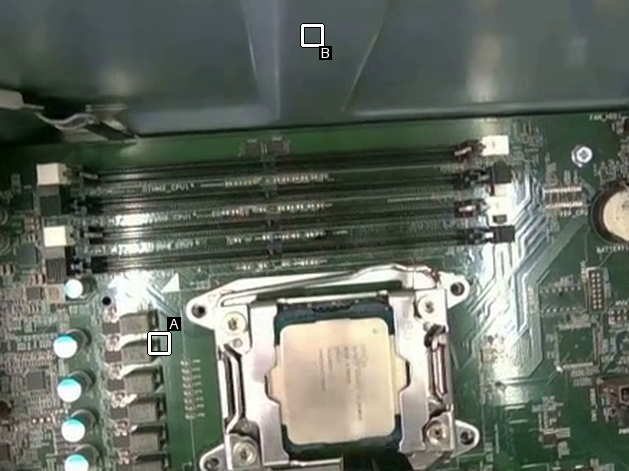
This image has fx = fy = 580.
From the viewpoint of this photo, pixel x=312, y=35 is 5.0 inches away.
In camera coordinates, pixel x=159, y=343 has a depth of 8.0 inches.
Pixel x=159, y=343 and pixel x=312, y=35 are 4.9 inches apart.
